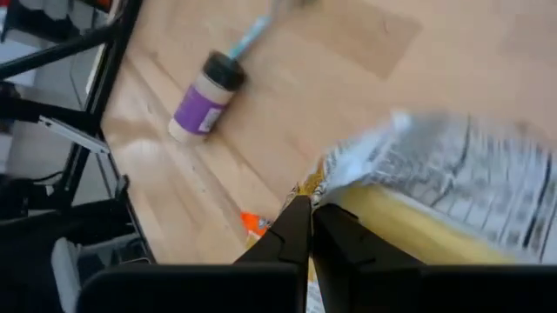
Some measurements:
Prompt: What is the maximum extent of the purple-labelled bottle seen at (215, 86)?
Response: 0.12 m

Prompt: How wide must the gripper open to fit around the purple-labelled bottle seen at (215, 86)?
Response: 0.05 m

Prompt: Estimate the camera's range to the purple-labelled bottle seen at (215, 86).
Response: 0.31 m

